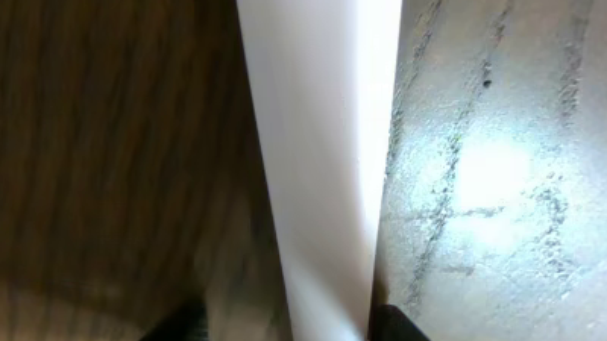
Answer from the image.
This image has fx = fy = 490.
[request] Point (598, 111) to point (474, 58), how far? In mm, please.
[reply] ~23 mm.
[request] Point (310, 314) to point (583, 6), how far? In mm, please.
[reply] ~65 mm.
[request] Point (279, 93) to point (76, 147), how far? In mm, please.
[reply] ~34 mm.
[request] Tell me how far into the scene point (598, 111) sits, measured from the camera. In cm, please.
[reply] ~7.9 cm.
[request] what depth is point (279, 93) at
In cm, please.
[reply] ~7.0 cm.
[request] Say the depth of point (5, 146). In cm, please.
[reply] ~7.5 cm.
